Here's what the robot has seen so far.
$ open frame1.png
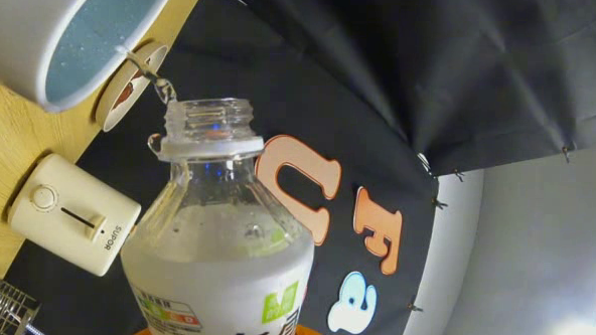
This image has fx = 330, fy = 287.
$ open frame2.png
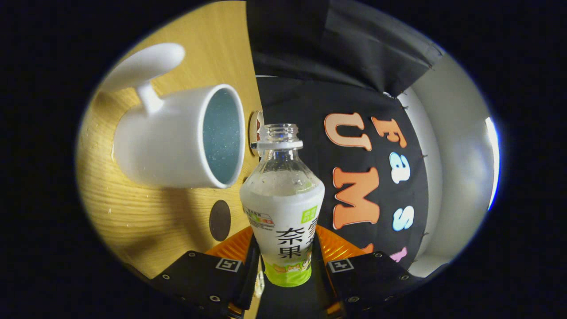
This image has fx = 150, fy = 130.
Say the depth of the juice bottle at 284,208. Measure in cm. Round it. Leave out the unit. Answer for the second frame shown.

7

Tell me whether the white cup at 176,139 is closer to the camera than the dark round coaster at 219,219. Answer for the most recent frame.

yes

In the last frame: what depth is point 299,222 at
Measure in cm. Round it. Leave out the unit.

8

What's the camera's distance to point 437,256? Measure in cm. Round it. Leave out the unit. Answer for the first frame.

180

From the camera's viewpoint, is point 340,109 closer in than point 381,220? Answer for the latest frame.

no

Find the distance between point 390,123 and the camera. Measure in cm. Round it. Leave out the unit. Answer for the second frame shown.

89

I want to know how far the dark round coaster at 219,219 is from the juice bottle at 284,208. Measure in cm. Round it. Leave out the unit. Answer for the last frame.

18

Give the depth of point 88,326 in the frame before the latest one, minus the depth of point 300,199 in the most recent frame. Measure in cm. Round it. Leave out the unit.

39

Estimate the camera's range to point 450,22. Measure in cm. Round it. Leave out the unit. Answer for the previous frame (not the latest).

87

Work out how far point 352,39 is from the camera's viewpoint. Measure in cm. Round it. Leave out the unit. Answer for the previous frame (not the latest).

102

